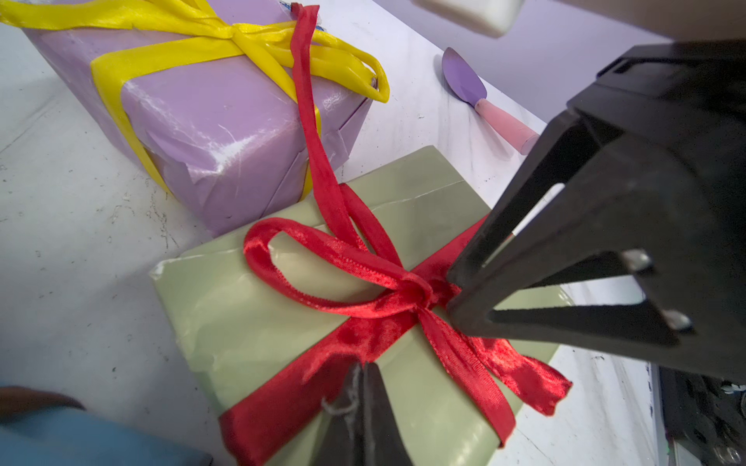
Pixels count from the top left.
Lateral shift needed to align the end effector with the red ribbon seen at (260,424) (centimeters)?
It's 3.4 centimeters to the left.
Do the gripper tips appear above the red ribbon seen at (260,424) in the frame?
Yes.
